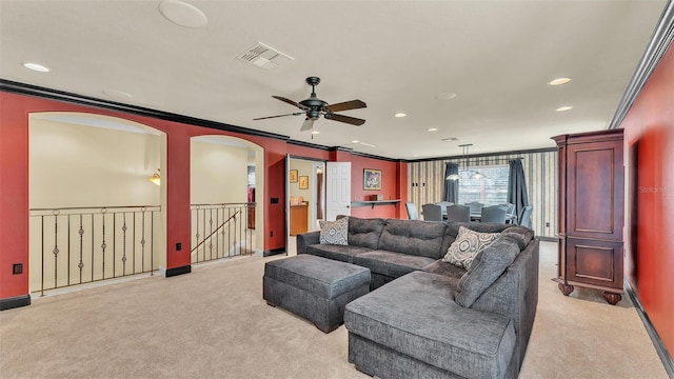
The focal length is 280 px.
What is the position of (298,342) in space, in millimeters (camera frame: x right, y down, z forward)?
(-324, 1293, 2348)

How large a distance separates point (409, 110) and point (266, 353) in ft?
11.1

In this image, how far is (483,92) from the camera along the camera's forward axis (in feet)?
10.6

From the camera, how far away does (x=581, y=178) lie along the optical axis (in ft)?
10.9

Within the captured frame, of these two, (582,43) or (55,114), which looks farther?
(55,114)

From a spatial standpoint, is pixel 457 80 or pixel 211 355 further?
pixel 457 80

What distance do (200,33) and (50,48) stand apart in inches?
54.3

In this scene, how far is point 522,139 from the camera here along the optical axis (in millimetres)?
6141

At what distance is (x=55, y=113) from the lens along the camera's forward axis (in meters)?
3.34

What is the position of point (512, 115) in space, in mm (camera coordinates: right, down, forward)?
(2654, -1124, 4211)

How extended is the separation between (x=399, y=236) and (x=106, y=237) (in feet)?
17.9

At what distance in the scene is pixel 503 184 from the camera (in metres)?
8.02

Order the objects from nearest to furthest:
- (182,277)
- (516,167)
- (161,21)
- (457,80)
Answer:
1. (161,21)
2. (457,80)
3. (182,277)
4. (516,167)

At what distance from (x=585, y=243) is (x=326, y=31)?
12.3ft

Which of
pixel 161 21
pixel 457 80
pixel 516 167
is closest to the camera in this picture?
pixel 161 21

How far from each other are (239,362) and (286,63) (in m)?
2.48

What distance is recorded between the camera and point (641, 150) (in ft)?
9.20

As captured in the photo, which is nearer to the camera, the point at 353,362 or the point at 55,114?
the point at 353,362

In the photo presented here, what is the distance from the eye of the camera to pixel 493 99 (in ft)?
11.5

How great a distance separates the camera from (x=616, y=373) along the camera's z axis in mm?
1965

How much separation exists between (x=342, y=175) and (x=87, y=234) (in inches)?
206

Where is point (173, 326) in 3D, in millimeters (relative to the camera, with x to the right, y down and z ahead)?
(-1541, 1294, 2619)

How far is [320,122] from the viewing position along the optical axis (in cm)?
474
